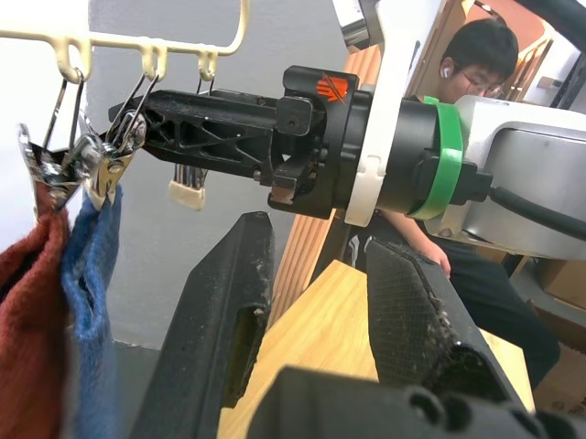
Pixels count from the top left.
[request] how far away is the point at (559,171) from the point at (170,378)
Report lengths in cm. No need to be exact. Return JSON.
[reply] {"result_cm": 14}
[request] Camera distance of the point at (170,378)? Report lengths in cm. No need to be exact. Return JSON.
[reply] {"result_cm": 5}
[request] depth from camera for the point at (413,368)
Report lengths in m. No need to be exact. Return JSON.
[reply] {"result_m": 0.07}
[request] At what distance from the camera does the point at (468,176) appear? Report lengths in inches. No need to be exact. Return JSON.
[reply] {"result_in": 5}
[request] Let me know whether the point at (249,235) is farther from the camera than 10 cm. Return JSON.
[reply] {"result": false}
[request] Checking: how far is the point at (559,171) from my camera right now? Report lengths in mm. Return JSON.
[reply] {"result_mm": 124}
